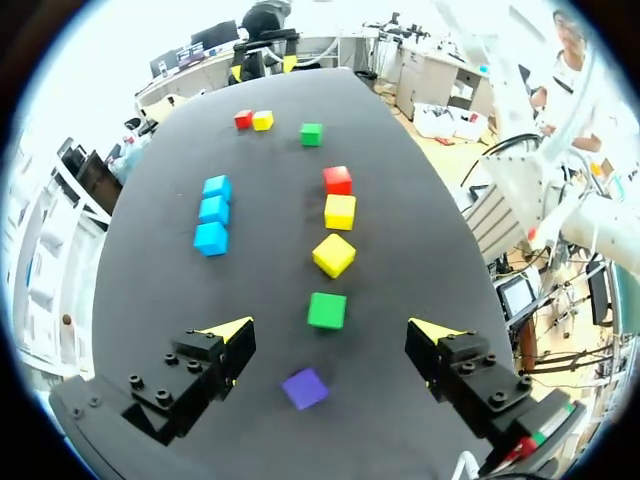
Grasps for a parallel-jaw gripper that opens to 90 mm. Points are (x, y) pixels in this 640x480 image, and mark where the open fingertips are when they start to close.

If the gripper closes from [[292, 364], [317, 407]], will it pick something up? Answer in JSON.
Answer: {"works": true}

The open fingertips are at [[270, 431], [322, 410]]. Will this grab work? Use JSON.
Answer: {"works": false, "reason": "slips"}

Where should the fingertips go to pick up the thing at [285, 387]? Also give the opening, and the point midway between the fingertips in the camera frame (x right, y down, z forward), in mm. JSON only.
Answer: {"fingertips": [[285, 398], [330, 370]], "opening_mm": 55, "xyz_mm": [-22, 137, 171]}

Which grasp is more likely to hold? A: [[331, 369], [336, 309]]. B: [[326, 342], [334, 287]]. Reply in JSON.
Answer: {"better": "B", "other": "finger_hits_object"}

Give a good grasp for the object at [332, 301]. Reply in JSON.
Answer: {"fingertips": [[301, 309], [353, 317]]}

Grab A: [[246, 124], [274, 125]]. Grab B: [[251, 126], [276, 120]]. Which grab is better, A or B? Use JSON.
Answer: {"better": "B", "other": "blocked"}

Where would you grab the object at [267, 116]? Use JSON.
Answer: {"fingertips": [[252, 125], [275, 122]]}

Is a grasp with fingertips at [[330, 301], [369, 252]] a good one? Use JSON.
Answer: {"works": false, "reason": "slips"}

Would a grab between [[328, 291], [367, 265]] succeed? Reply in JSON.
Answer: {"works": false, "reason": "slips"}

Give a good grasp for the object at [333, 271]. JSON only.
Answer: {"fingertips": [[315, 243], [352, 279]]}

